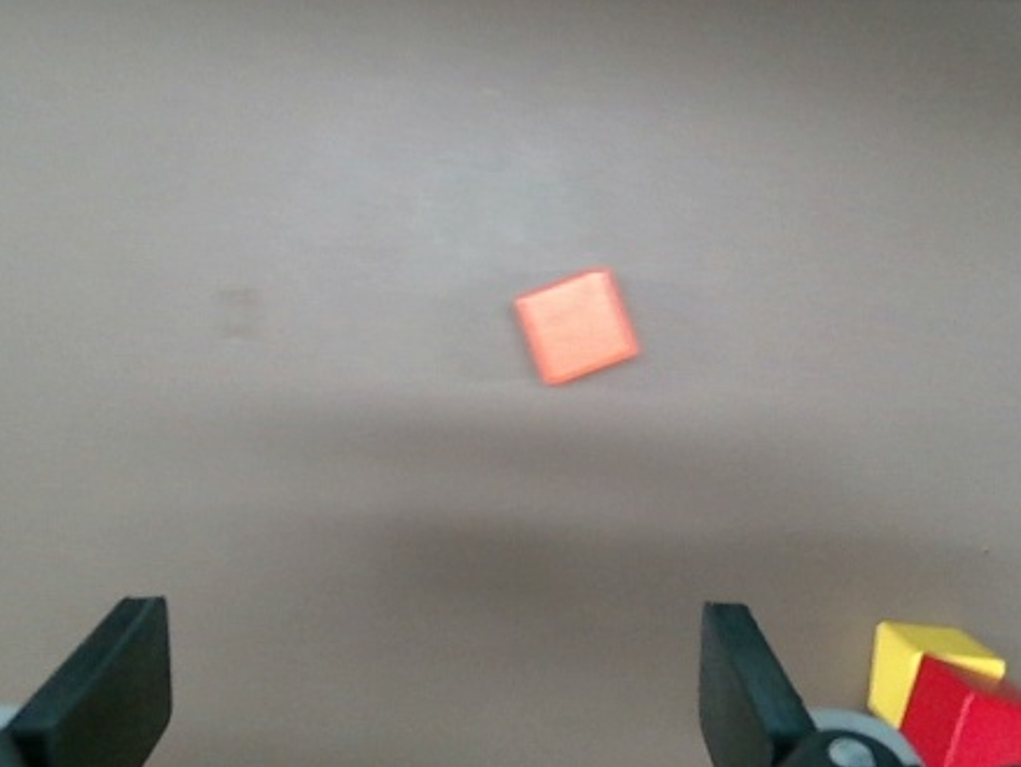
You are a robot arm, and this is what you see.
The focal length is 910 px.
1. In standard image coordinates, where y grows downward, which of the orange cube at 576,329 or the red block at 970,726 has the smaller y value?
The orange cube
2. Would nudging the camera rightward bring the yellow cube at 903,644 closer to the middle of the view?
Yes
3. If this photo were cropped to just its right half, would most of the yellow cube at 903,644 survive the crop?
Yes
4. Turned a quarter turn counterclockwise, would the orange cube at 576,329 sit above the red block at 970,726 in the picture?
No
